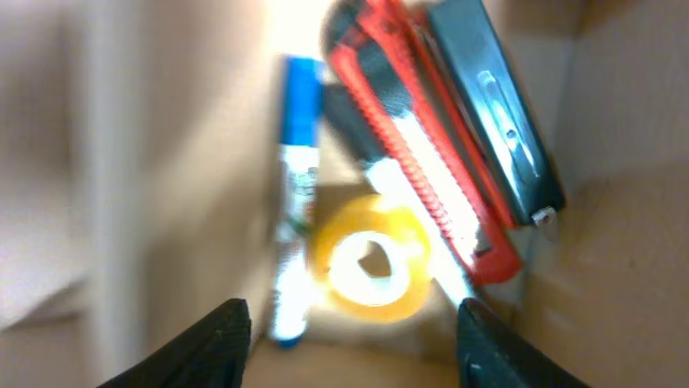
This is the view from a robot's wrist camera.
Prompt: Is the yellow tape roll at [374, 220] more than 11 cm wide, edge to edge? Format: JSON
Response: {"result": false}

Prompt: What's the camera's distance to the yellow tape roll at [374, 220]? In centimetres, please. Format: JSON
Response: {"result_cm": 16.0}

